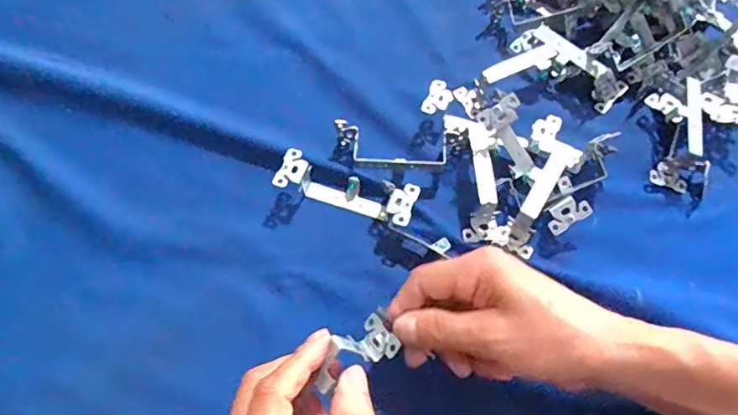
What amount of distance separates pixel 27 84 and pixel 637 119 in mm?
519

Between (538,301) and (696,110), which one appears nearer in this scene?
(538,301)

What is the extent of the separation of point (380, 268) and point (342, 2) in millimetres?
265

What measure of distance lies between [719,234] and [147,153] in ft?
1.489

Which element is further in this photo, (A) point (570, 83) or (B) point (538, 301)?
(A) point (570, 83)

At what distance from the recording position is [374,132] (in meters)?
0.432

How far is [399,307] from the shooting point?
327 millimetres

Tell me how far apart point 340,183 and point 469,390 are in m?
0.180

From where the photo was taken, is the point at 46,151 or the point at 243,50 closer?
the point at 46,151

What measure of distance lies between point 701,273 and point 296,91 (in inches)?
13.92

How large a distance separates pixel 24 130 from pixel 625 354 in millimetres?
476

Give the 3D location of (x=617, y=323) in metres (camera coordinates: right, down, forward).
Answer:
(0.145, 0.068, 0.298)

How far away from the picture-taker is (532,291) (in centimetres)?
29.3

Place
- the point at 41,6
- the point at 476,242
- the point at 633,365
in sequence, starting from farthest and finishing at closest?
the point at 41,6, the point at 476,242, the point at 633,365

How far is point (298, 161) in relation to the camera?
393 millimetres

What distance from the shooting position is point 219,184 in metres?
0.416

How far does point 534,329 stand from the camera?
28.6 centimetres

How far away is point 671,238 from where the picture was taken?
1.266 ft

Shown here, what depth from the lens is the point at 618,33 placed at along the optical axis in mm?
430

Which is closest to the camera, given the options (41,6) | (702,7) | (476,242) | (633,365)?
(633,365)

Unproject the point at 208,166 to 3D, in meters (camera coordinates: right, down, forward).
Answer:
(-0.129, -0.034, 0.421)

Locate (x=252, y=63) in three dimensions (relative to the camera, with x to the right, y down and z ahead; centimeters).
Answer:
(-10.4, -13.0, 46.6)

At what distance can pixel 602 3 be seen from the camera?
42.6 centimetres
